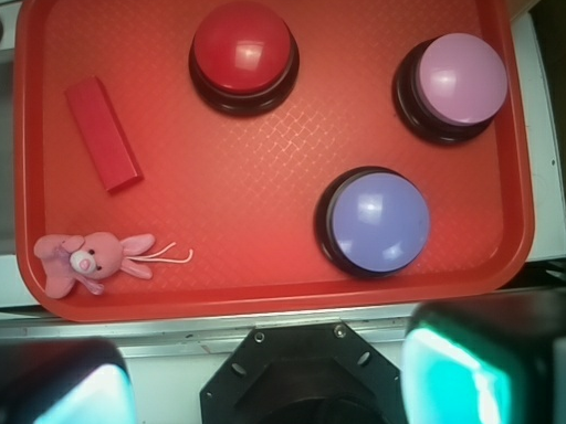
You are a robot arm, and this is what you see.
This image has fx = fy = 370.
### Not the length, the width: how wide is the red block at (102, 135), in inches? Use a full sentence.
Edge to edge, the red block at (102, 135) spans 1.2in.

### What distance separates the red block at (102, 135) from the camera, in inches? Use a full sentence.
In this image, the depth of the red block at (102, 135) is roughly 11.0in.

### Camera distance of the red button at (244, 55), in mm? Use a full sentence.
Relative to the camera, the red button at (244, 55) sits at a depth of 262mm.

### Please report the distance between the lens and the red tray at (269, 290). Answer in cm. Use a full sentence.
The estimated depth of the red tray at (269, 290) from the camera is 28.2cm.

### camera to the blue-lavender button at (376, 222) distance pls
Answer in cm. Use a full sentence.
Along the camera's viewing axis, the blue-lavender button at (376, 222) is 25.5cm out.

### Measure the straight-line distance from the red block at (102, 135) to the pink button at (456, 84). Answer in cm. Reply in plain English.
Straight-line distance, the red block at (102, 135) to the pink button at (456, 84): 27.3cm.

